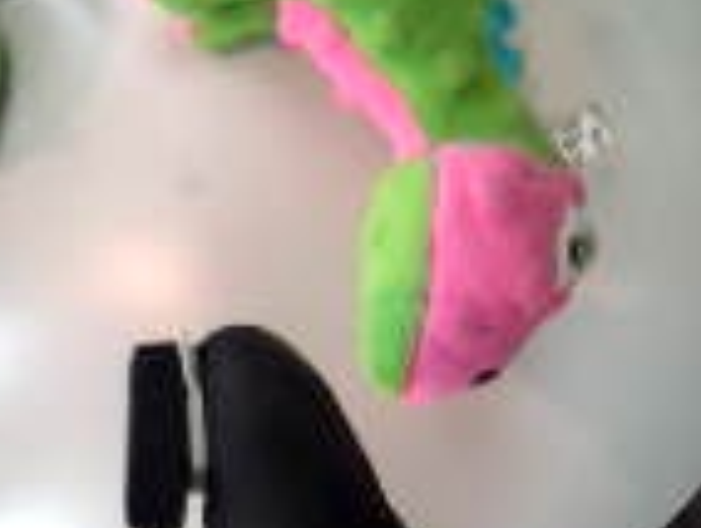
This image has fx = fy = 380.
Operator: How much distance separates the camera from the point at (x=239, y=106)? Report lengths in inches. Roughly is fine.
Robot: 6 inches
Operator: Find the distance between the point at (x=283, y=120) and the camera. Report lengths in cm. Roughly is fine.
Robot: 15 centimetres
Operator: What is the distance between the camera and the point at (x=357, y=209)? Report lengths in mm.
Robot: 153 millimetres
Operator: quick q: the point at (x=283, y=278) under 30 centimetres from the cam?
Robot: Yep
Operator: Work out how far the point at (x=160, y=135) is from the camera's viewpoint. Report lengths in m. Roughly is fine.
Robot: 0.15 metres
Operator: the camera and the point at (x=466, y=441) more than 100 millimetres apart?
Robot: Yep
